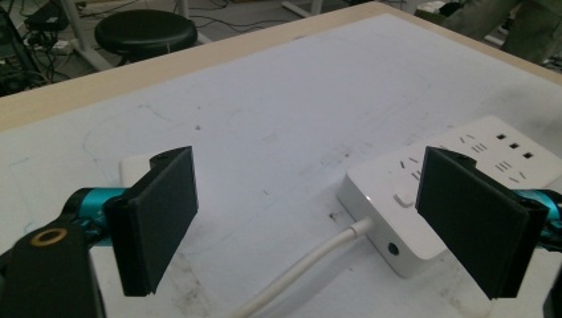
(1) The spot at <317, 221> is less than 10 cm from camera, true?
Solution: Nope
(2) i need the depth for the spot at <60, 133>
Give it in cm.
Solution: I'd say 25.8 cm.
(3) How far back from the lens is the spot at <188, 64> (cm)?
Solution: About 38.9 cm.
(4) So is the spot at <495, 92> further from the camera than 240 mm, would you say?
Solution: Yep
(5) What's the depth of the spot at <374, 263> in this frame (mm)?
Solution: About 209 mm.
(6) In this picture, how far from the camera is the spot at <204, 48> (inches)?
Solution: Somewhere near 17.0 in.
